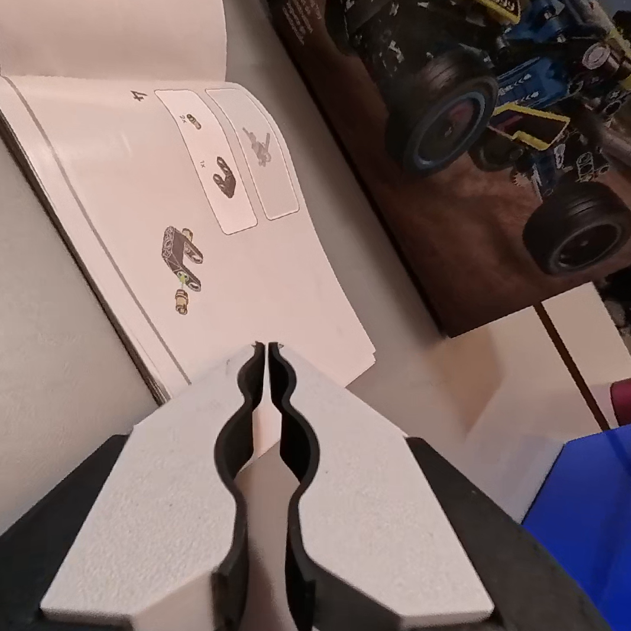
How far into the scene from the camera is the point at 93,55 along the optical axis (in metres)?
0.163

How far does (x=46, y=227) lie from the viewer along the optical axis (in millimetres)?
134

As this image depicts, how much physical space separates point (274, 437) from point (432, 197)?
147mm

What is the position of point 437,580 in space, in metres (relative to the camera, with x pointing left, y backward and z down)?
(-0.017, -0.065, 0.038)

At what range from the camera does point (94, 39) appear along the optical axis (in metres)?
0.162

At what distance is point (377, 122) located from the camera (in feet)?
0.821

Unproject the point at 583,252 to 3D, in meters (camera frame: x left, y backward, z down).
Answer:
(-0.111, -0.221, -0.023)

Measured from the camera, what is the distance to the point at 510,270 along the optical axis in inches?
9.34

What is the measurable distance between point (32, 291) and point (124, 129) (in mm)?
66

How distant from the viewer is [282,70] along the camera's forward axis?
257 mm

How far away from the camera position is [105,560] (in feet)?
0.204

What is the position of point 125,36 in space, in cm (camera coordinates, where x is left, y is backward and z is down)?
(6.5, -17.2, -9.2)

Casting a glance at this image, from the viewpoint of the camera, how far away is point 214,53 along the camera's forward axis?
0.206 metres

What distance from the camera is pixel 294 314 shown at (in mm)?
190
